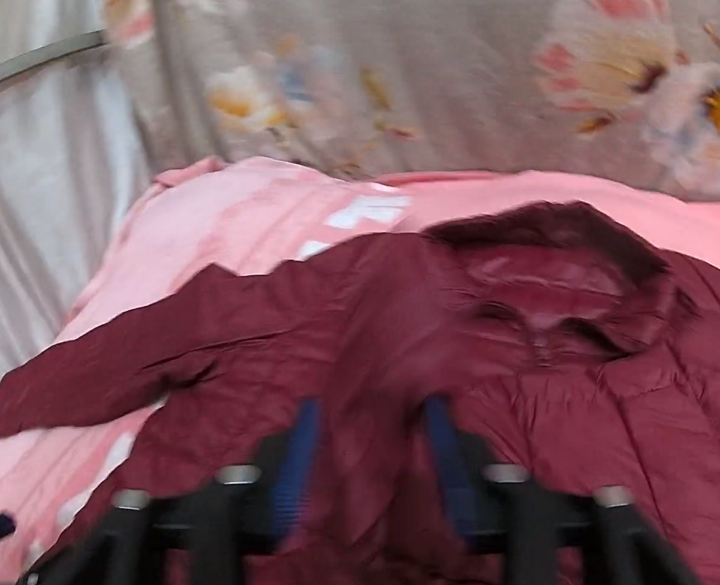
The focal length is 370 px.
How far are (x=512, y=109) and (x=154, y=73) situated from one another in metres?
0.563

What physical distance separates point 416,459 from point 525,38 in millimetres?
421

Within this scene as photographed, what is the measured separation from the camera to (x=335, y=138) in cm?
55.5

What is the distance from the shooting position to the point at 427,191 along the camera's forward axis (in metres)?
0.496

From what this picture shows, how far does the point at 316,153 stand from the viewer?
59.8cm

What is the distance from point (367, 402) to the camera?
236 millimetres

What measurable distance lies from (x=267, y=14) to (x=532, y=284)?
0.502m

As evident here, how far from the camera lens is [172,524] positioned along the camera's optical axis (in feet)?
0.202

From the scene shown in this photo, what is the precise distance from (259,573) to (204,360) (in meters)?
0.187

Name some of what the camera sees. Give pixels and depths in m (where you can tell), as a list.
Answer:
- sleeve [120,362]: 0.332 m
- metal bar [12,63]
- grey floral cloth [432,69]: 0.392 m
- jacket [642,428]: 0.162 m

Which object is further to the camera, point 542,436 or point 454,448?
point 542,436

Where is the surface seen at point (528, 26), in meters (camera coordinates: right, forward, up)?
(0.180, 0.294, 0.293)

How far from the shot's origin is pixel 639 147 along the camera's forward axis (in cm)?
34.3

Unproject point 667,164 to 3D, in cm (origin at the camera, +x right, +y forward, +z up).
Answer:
(40.1, 33.7, 17.5)

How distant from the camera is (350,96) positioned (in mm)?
477

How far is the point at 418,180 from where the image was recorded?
534 millimetres

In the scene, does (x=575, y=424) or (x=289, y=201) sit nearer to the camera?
(x=575, y=424)

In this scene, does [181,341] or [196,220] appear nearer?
[181,341]
